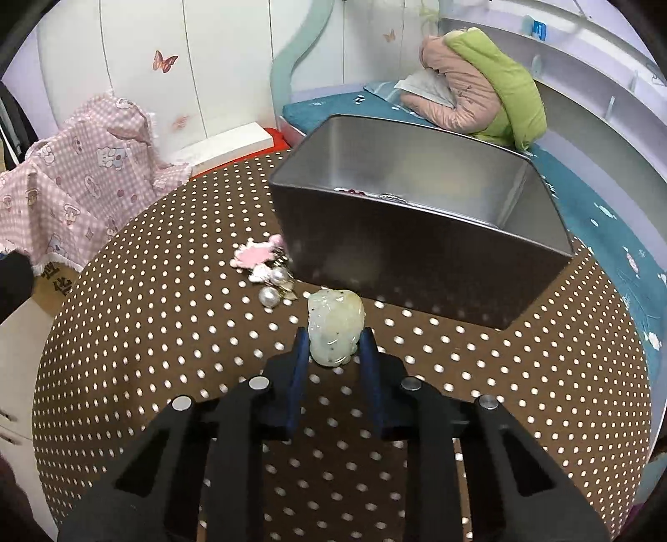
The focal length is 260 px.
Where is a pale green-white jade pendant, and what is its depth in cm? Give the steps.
Pixel: (335, 329)
Opposite edges: (336, 289), (336, 366)
Span in the image = 366 − 289 = 77 px
Actual span ≈ 3.9 cm
Distance from the camera = focal length × actual span / span in the image = 260 × 3.9 / 77 = 13.2 cm
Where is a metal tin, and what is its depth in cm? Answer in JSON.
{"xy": [420, 249], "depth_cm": 10.4}
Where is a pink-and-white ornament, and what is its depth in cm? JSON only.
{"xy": [254, 254], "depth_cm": 15.2}
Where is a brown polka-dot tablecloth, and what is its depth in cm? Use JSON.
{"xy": [167, 354], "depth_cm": 12.4}
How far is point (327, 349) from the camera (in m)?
0.120
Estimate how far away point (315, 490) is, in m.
0.084
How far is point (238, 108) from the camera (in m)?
1.047
